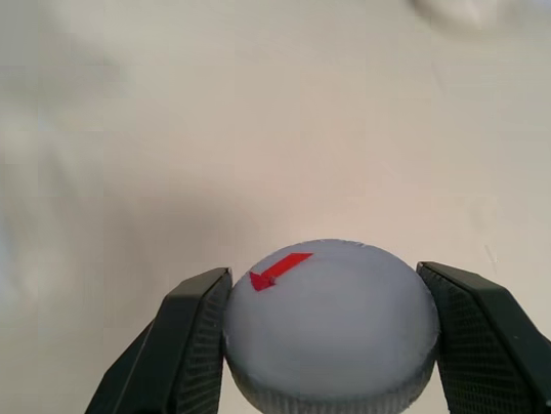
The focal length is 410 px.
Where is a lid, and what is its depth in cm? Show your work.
Location: (330, 332)
Edges: (223, 336), (438, 336)
Size in the image = 438 − 223 = 215 px
Physical size ≈ 4.4 cm
Depth = focal length × physical size / size in the image = 410 × 4.4 / 215 = 8.4 cm
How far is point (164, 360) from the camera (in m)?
0.06
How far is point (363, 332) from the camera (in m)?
0.08
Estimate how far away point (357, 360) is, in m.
0.07
